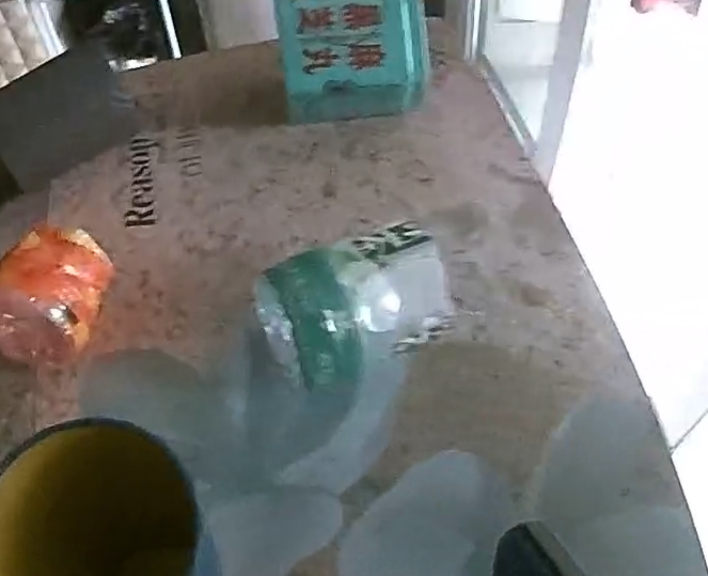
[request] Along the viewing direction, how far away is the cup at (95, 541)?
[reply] 23.8 cm
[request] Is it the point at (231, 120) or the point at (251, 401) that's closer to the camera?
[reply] The point at (251, 401)
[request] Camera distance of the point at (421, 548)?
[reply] 27.8 cm
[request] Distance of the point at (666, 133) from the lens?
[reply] 149.8 cm
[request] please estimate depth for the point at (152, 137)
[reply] 44.2 cm
